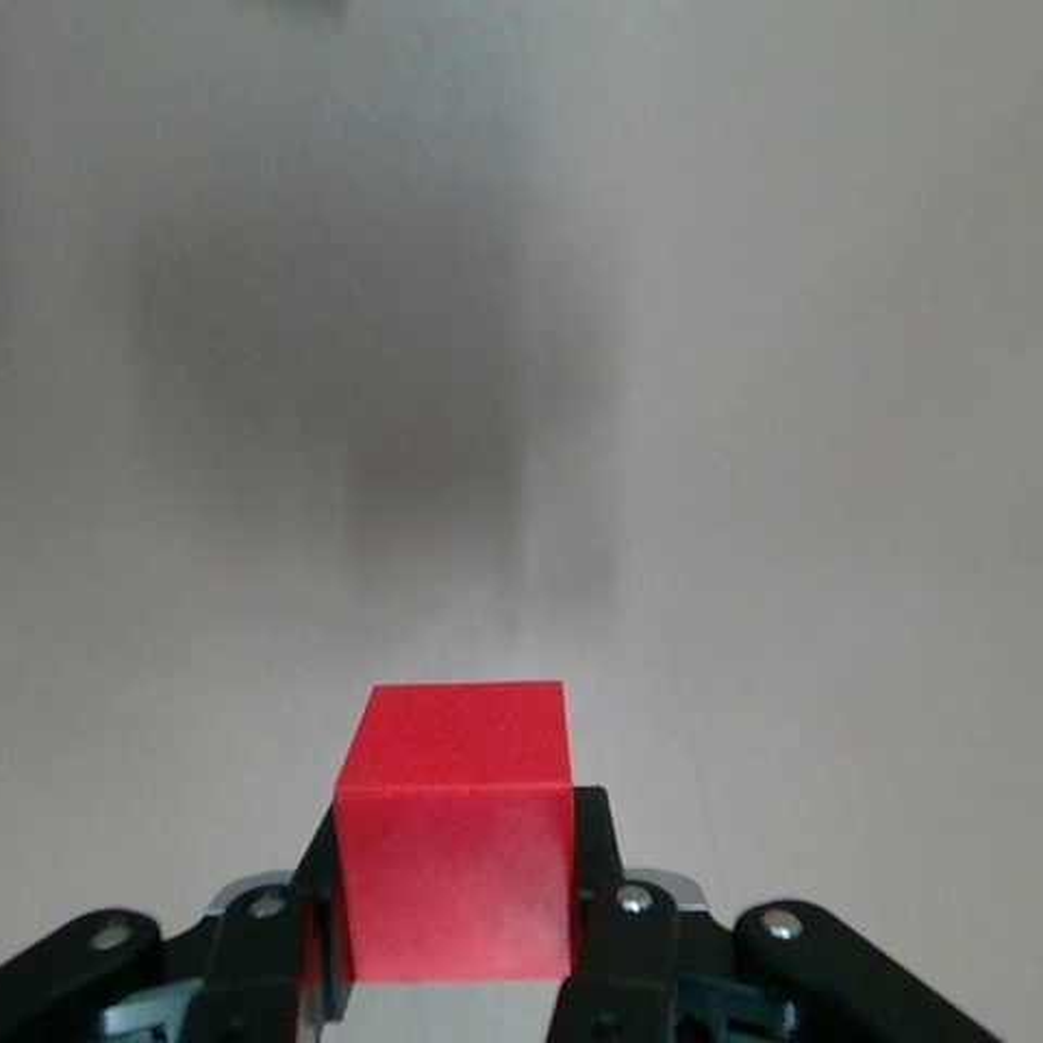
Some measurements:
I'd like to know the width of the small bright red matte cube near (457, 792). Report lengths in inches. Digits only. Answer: 1.4
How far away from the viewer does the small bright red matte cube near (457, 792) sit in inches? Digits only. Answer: 4.8
